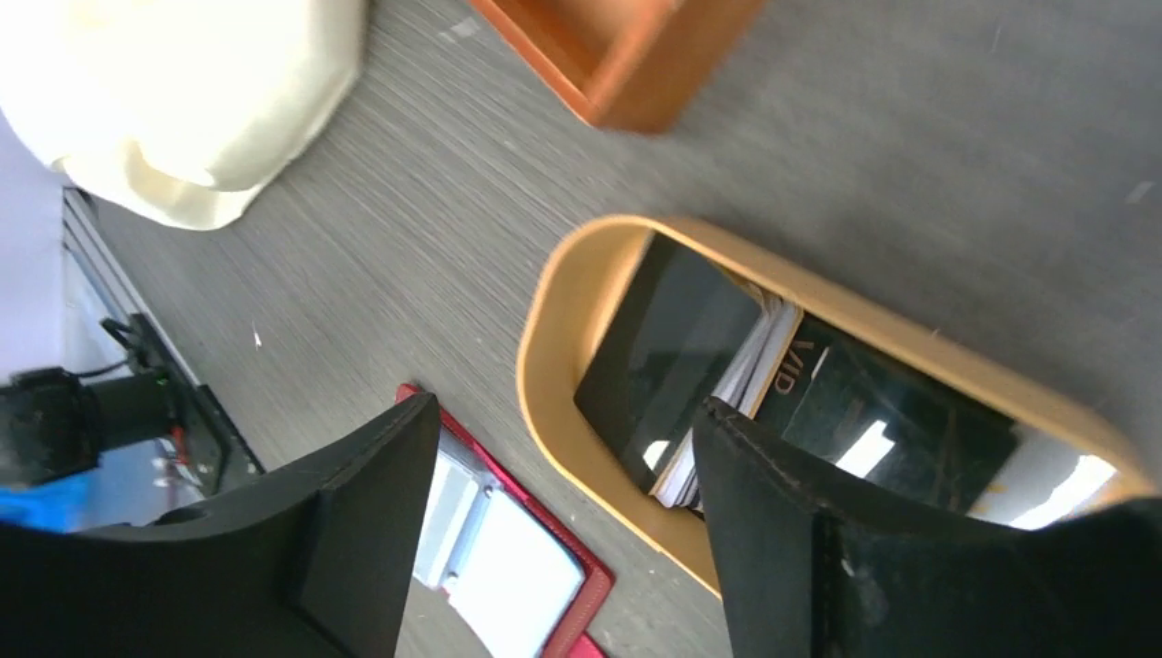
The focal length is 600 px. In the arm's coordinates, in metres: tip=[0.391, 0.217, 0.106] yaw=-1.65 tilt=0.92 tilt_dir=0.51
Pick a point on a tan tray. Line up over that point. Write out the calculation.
Tan tray: pixel (587, 273)
Going straight down, the gripper lands at: (676, 366)
Error right in the picture ≈ -0.039 m
Error up in the picture ≈ 0.030 m
Picture right, in the arm's axes = (cos(yaw), sin(yaw)) = (cos(-1.65), sin(-1.65)) = (-0.079, -0.997)
Picture up, in the arm's axes = (-sin(yaw), cos(yaw)) = (0.997, -0.079)
Move = error right * picture right + error up * picture up = -0.039 * (-0.079, -0.997) + 0.030 * (0.997, -0.079) = (0.033, 0.037) m
Target = tip + move = (0.391, 0.217) + (0.033, 0.037) = (0.424, 0.254) m
Distance to move = sqrt(0.033^2 + 0.037^2) = 0.050 m
Lined up already (within 0.02 m)? 0.050 >= 0.02, so no
